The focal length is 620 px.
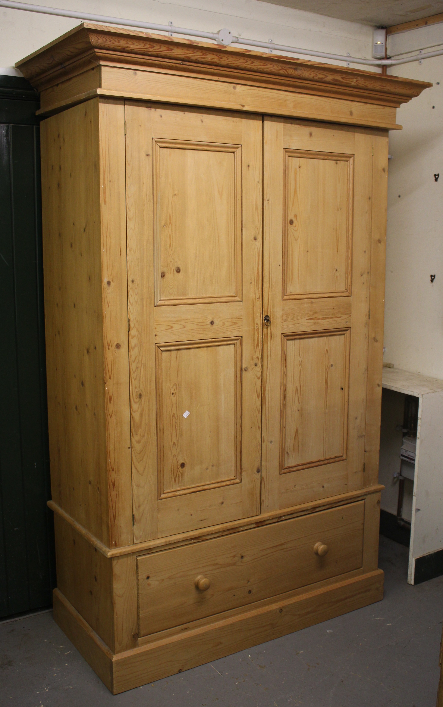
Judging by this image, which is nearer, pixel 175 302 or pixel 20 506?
pixel 175 302

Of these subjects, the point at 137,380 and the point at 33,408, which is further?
the point at 33,408

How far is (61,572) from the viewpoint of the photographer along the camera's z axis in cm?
282

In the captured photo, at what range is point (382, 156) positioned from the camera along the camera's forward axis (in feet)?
9.19

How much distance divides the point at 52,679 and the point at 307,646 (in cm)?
107

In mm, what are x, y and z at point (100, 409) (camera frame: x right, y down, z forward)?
(-457, 212, 2328)

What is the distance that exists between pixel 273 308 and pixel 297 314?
13 cm

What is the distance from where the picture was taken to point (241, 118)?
2.41 m

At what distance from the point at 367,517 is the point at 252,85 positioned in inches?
79.4

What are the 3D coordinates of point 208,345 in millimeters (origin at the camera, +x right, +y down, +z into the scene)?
(-51, -33, 2471)

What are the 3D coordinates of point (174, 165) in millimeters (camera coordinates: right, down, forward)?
(-175, -698, 2295)

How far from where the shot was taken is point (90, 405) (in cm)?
241

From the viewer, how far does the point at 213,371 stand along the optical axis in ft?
8.20

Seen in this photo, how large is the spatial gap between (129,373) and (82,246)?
0.52 meters

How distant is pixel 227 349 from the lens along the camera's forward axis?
8.27 feet

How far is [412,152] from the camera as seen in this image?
11.0 ft

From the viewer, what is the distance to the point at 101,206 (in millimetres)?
2170

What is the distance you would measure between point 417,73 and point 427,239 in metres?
0.87

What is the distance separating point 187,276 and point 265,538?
1192 mm

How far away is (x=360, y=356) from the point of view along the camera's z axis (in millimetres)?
2865
